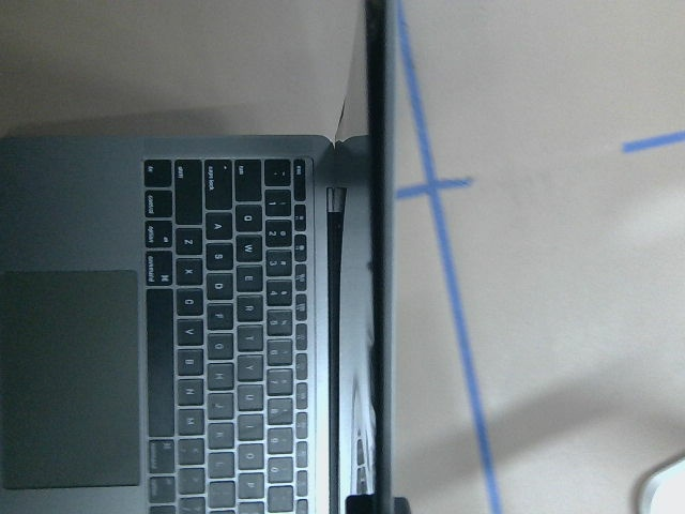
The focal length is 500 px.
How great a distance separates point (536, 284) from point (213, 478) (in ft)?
1.007

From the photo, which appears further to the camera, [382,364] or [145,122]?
[145,122]

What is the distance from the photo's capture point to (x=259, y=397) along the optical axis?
0.932 feet

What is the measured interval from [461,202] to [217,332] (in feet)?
0.766

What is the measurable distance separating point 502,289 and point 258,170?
0.245 metres

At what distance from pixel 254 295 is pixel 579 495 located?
0.363 meters

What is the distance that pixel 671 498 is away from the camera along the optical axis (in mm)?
472

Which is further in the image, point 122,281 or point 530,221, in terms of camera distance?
point 530,221

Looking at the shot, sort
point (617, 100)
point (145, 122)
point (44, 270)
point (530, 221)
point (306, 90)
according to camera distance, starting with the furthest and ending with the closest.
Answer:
point (617, 100), point (530, 221), point (306, 90), point (145, 122), point (44, 270)

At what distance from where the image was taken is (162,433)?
27.8 cm

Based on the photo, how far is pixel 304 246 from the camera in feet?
0.950

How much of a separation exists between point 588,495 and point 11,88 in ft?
1.832

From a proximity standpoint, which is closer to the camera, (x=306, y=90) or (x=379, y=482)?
(x=379, y=482)

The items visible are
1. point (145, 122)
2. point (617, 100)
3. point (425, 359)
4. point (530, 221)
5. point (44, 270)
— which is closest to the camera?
point (44, 270)

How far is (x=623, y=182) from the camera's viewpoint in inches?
18.47

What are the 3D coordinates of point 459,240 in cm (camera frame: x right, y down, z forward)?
(9.7, -1.6, 41.5)

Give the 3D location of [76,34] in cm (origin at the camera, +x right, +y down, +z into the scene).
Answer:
(-17.8, -15.0, 33.1)

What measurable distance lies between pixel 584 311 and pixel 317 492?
11.85 inches

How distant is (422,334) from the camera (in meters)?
0.403

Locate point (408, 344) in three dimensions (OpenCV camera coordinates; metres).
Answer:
(0.052, 0.068, 0.399)

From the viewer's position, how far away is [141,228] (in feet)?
0.918

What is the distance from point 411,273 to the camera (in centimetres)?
40.1

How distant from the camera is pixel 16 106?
0.320m
